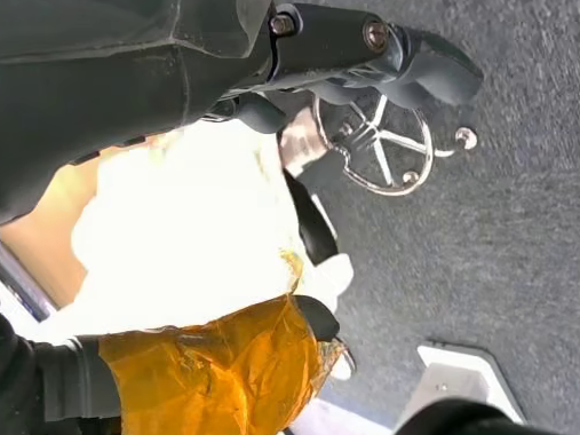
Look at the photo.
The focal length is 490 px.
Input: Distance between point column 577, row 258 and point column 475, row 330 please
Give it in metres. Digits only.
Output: 0.45
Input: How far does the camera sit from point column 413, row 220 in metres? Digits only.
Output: 1.29
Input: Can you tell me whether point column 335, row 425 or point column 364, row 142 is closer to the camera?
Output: point column 364, row 142
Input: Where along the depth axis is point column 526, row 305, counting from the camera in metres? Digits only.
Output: 1.17
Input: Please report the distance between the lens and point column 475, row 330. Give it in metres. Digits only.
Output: 1.37
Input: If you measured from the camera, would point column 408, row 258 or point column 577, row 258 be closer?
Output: point column 577, row 258
